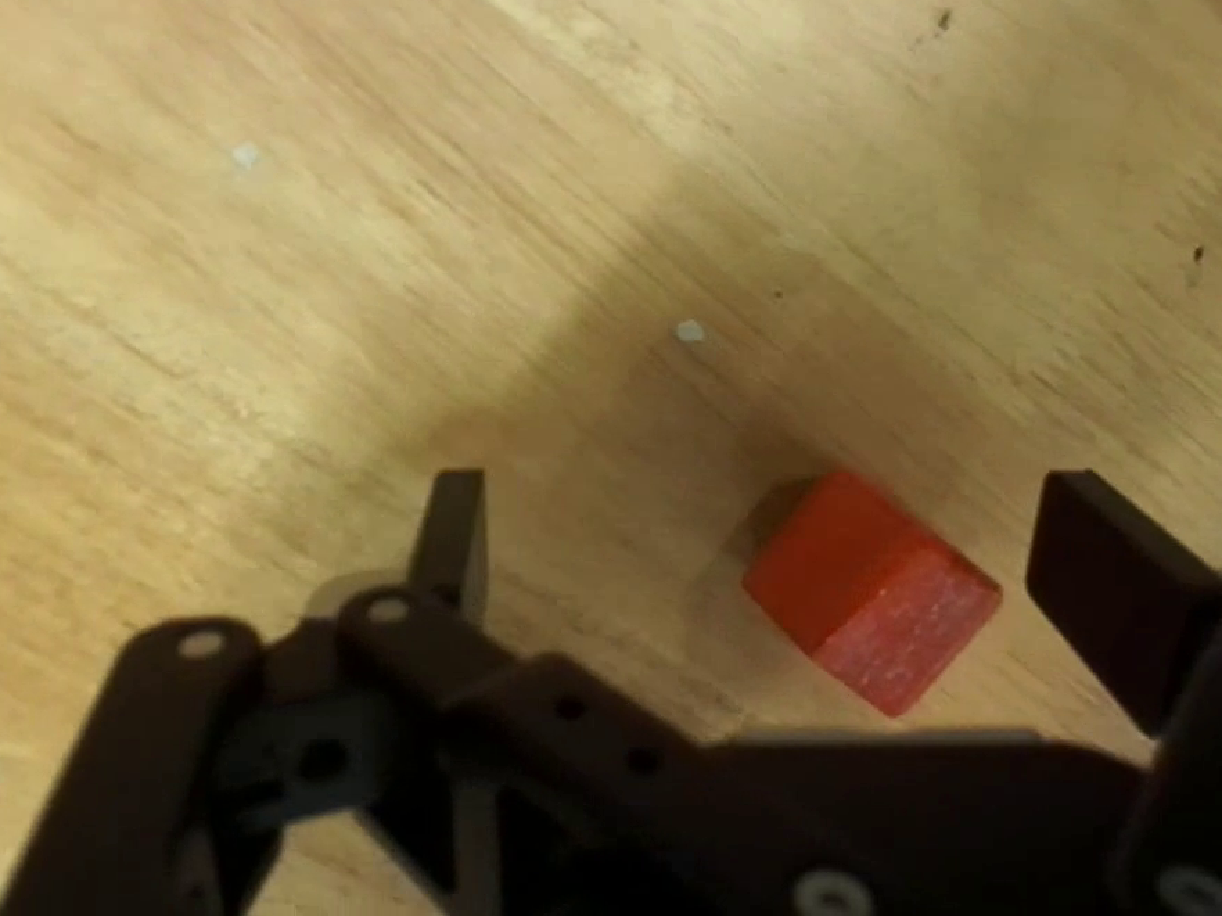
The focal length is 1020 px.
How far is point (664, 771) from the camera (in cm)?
8.3
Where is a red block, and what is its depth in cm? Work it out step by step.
Position in the image: (881, 602)
Endpoints: (785, 523), (950, 660)
Span in the image = √((950 - 785)² + (660 - 523)²) = 214 px
Real span ≈ 3.4 cm
Depth = focal length · real span / span in the image = 1020 · 3.4 / 214 = 16.2 cm
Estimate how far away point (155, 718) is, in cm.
9.4
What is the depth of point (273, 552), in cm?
19.1
